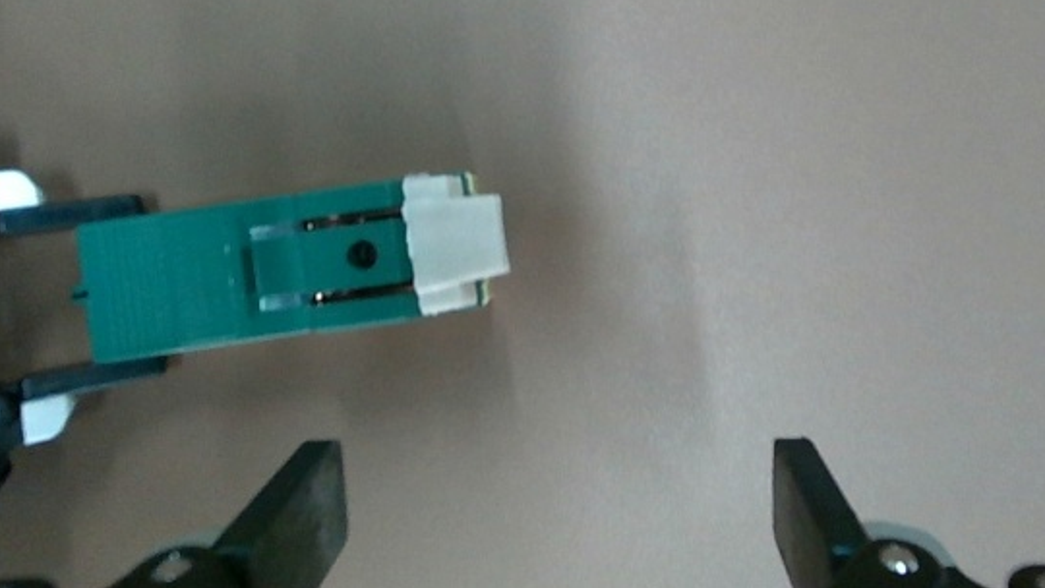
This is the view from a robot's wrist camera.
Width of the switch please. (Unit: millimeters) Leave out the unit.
42
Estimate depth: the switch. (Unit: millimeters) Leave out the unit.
226
